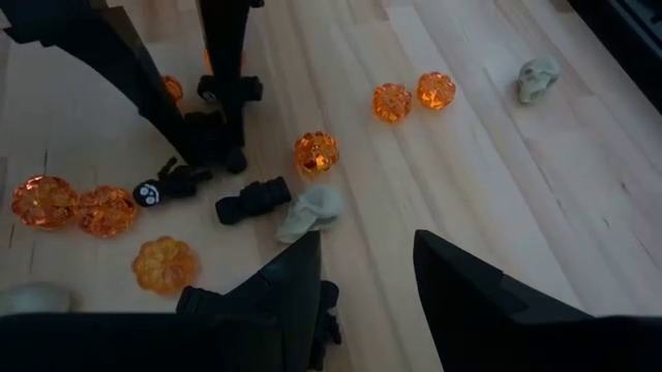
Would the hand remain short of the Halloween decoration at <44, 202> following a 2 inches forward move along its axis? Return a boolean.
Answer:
False
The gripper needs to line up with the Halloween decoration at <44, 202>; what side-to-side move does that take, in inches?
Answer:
5.3 inches to the left
